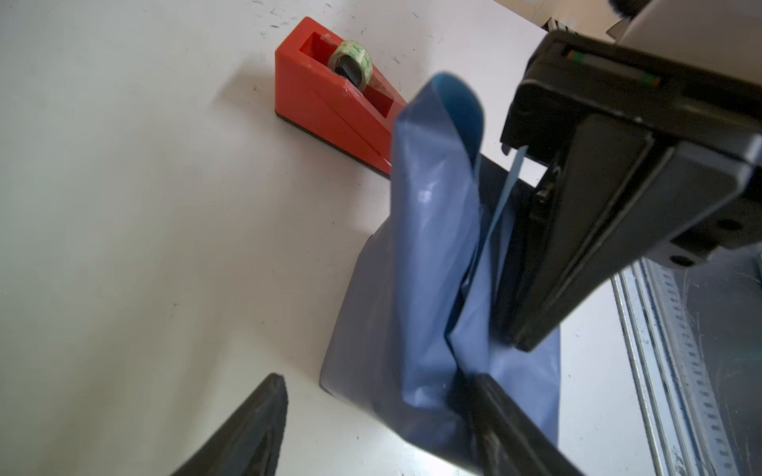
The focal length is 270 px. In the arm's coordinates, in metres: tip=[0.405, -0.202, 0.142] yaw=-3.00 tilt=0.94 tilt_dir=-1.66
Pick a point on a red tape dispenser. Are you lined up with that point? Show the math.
Red tape dispenser: at (333, 95)
Where the gripper would land, going straight down: (335, 377)
Offset right in the image ≈ -0.021 m
Offset up in the image ≈ 0.205 m
Image right, in the arm's axes = (cos(yaw), sin(yaw)) = (cos(-3.00), sin(-3.00)) = (-0.990, -0.141)
Image up, in the arm's axes = (-sin(yaw), cos(yaw)) = (0.141, -0.990)
Move = offset right · image right + offset up · image up = -0.021 · (-0.990, -0.141) + 0.205 · (0.141, -0.990) = (0.050, -0.200) m
New position = tip + move = (0.405, -0.202) + (0.050, -0.200) = (0.455, -0.402) m
Distance to move = √(0.050² + (-0.200)²) = 0.206 m
Lined up (within 0.02 m)? 0.206 ≥ 0.02, so no
